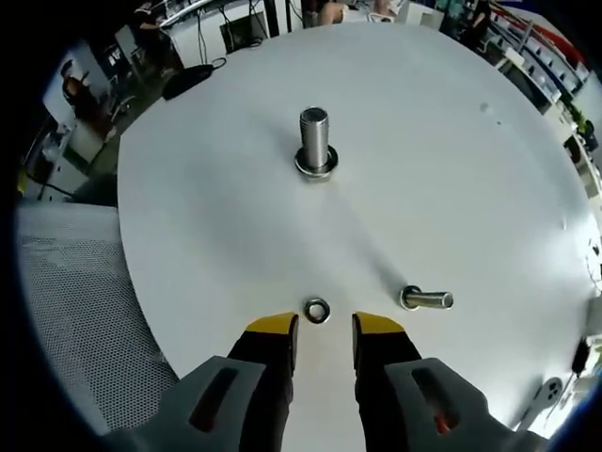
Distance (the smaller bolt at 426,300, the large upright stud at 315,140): 125mm
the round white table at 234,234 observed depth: 159mm
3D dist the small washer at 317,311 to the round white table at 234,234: 92mm
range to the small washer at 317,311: 140mm
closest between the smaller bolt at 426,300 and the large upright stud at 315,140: the smaller bolt
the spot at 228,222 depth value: 162mm
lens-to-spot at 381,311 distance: 138mm
